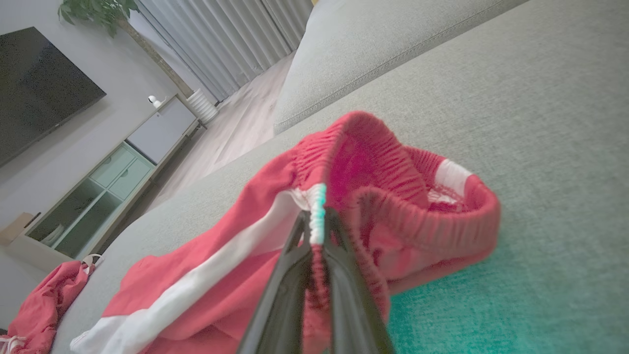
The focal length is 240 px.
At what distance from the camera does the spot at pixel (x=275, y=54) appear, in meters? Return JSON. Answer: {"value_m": 3.360}
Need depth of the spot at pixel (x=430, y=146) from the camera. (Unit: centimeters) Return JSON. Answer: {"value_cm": 16.2}
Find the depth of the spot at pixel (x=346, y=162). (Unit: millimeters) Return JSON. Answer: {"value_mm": 111}
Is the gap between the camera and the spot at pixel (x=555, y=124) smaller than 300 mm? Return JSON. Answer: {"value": true}
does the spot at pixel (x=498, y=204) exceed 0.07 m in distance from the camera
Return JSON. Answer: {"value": true}
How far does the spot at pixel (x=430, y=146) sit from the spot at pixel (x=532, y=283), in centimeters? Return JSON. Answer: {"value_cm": 9.8}
